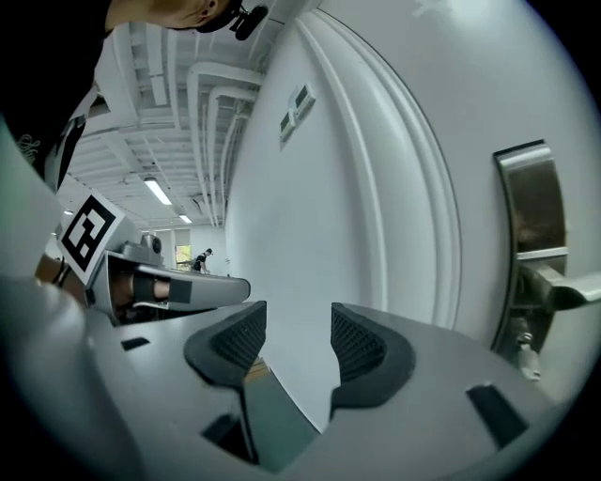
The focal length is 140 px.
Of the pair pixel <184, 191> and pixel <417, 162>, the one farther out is pixel <184, 191>.
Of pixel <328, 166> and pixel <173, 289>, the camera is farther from pixel <328, 166>.
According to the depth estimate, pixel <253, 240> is 94.6 cm from the camera.
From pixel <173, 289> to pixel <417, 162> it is 28.6 cm.
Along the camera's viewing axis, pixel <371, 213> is 18.3 cm out.
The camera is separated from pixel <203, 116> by 88.3 cm.
